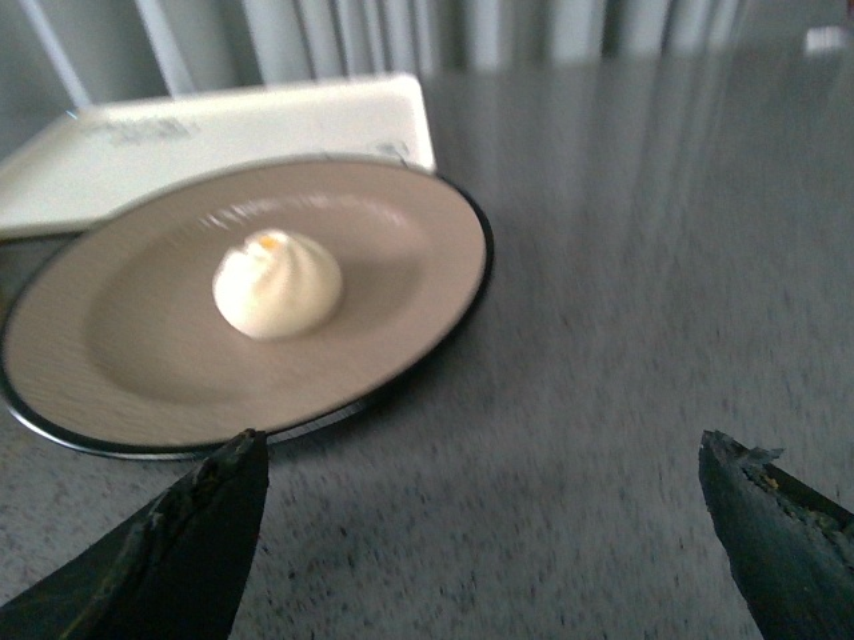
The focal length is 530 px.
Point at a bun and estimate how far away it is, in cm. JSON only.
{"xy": [278, 283], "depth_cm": 23.2}
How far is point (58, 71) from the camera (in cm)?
61.5
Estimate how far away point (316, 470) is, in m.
0.218
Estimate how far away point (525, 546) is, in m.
0.186
